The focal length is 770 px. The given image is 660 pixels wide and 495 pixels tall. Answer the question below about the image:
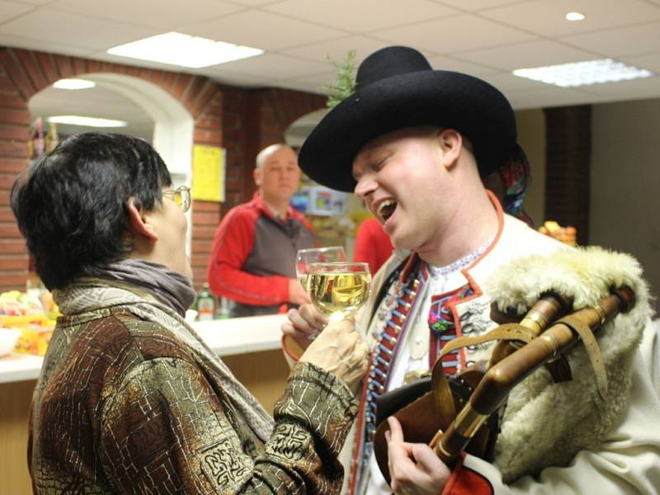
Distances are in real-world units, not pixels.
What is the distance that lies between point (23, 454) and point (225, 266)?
7.45ft

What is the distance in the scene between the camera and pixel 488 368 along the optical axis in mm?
1165

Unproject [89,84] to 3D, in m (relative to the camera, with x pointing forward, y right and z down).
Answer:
(7.81, -2.42, -1.64)

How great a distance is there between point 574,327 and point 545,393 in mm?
172

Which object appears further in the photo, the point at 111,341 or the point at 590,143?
the point at 590,143

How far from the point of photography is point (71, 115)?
10.7 metres

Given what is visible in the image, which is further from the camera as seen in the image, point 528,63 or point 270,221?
point 528,63

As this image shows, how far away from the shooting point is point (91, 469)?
117 cm

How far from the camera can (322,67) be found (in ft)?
20.1

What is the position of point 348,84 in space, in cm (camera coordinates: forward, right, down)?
(194, 5, -41)

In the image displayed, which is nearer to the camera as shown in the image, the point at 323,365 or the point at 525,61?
the point at 323,365

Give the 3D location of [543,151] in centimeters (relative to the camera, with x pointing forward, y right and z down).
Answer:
(1084, 298, -134)

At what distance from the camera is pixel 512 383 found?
3.28 ft

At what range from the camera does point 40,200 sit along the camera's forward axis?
1.28 m

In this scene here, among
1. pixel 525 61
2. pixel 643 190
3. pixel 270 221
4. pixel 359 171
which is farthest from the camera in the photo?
pixel 643 190

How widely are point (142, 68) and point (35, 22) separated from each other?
1.51m

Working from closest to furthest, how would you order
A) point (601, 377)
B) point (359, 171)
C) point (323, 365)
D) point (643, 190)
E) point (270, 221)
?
1. point (601, 377)
2. point (323, 365)
3. point (359, 171)
4. point (270, 221)
5. point (643, 190)

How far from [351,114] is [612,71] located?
16.7ft

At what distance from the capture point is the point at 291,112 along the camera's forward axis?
7.45 meters

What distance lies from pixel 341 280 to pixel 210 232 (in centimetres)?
550

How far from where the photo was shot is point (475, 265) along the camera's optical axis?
175cm

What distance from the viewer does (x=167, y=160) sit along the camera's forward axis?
689cm

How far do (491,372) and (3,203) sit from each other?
5253mm
